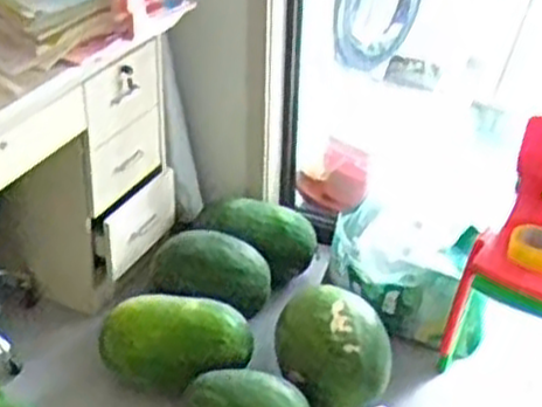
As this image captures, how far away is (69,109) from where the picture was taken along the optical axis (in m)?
1.918

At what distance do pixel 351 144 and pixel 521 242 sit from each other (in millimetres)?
789

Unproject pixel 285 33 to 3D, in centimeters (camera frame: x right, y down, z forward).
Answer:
(3.8, -43.9, 231.6)

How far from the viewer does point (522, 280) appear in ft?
7.515

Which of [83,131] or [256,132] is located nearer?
[83,131]

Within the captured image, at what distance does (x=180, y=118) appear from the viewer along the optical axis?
2.451 m

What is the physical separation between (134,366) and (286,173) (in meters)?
0.776

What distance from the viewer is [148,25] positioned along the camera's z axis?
2.007 m

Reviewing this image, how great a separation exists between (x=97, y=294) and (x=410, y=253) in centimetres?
86.5

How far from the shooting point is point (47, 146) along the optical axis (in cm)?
191.2

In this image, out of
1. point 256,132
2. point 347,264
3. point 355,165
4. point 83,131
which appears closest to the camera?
point 83,131

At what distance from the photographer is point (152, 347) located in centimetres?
206.2

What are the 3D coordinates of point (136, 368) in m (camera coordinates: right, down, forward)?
(-0.312, 0.381, 2.105)

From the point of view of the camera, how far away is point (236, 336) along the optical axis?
202.2 cm

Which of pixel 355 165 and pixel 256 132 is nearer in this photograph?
pixel 256 132

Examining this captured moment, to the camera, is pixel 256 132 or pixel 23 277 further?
pixel 256 132

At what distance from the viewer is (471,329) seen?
84.23 inches

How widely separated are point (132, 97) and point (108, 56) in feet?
0.773

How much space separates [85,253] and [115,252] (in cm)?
10.9

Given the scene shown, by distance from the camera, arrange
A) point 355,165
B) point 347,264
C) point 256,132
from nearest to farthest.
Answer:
point 347,264
point 256,132
point 355,165

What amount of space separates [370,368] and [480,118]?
93.6cm

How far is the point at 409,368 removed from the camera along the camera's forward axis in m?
2.208

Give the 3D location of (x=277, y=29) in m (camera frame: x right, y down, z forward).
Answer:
(0.017, -0.450, 2.326)
